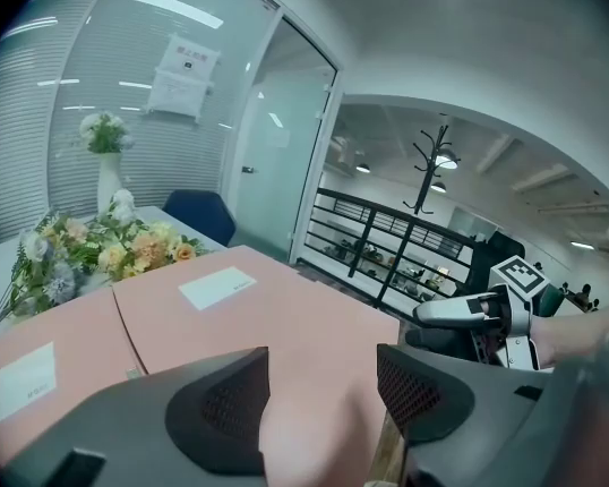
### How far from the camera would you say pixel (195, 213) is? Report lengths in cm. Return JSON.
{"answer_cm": 89}

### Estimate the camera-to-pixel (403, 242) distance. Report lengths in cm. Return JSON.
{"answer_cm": 132}

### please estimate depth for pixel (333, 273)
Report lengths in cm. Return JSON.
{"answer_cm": 198}

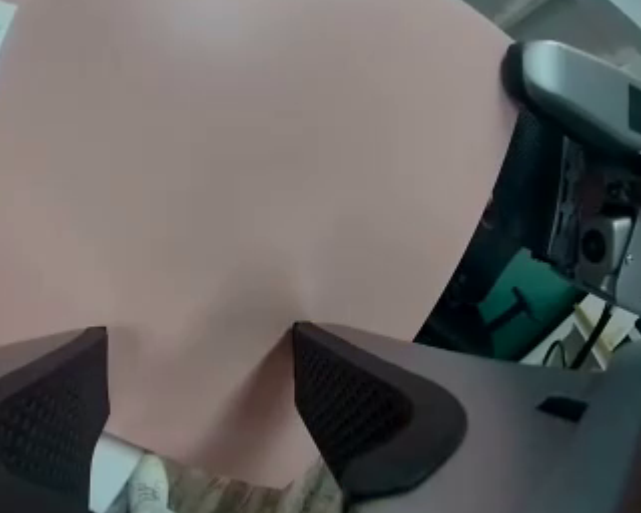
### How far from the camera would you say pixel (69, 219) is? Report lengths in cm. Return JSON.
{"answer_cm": 8}

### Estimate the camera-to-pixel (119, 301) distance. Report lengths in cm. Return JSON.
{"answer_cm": 10}

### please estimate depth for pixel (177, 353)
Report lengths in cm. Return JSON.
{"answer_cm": 11}

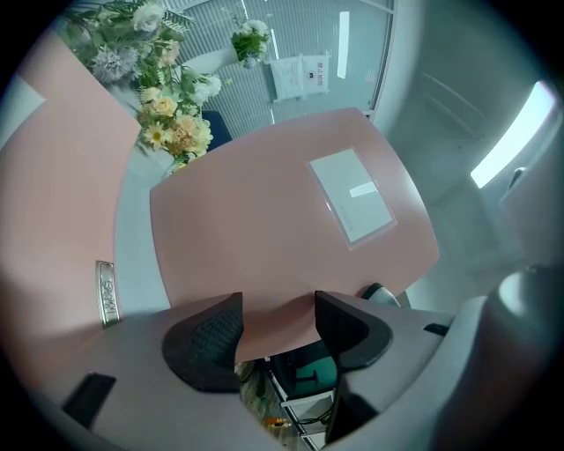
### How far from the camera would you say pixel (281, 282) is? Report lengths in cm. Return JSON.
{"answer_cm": 11}

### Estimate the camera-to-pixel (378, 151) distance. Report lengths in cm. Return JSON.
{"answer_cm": 12}

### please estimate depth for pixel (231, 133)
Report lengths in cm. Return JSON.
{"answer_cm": 95}

